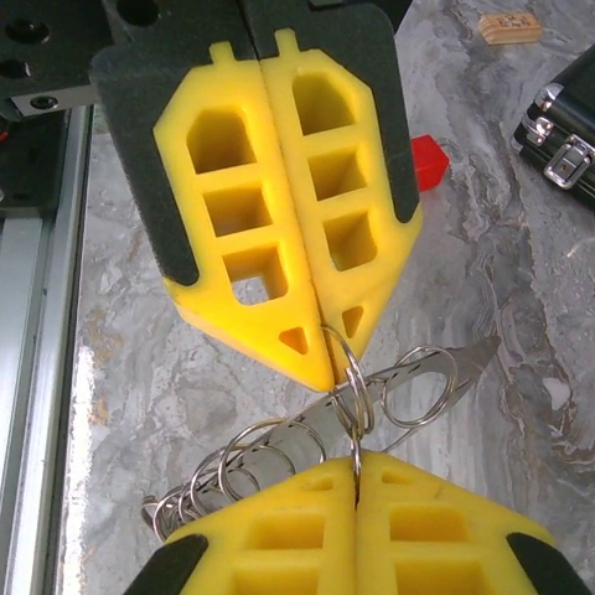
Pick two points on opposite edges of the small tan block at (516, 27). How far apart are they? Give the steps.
Real size ≈ 6.7 cm
Opposite edges: (479, 30), (541, 26)
Apparent size = √((541 − 479)² + (30 − 26)²) = 62 px
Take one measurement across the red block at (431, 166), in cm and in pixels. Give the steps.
Real size ≈ 3.8 cm
Opposite edges: (427, 136), (435, 186)
Apparent size = √((435 − 427)² + (186 − 136)²) = 51 px
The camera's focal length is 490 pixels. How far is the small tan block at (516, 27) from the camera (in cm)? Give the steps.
Depth = focal length × real size / apparent size = 490 × 6.7 / 62 = 53.0 cm
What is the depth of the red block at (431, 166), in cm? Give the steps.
Depth = focal length × real size / apparent size = 490 × 3.8 / 51 = 36.5 cm
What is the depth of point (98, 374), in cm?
27.1
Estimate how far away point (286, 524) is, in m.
0.072
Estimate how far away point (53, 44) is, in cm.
8.7
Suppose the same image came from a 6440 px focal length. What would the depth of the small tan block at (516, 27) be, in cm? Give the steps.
Depth = focal length × real size / apparent size = 6440 × 6.7 / 62 = 695.9 cm
